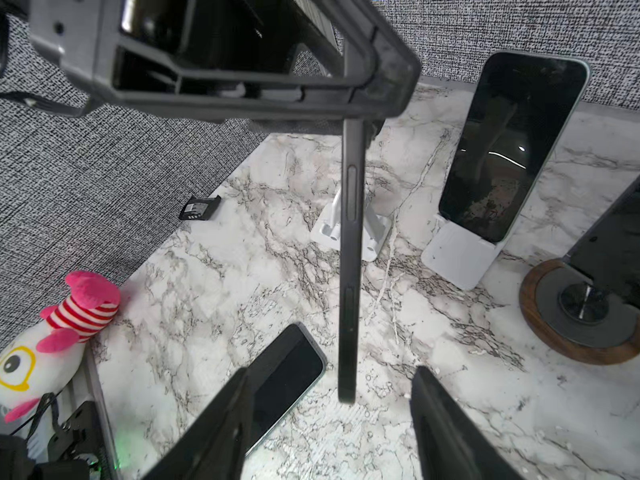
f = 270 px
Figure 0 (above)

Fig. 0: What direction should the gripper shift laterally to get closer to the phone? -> Right.
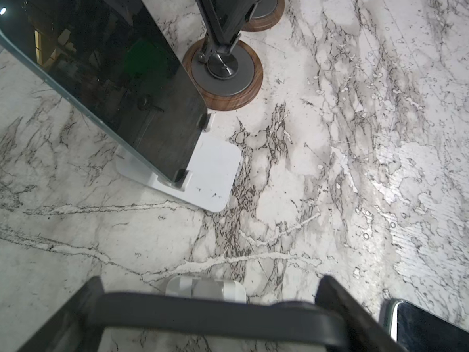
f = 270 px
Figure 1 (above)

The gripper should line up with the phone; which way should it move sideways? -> Left.
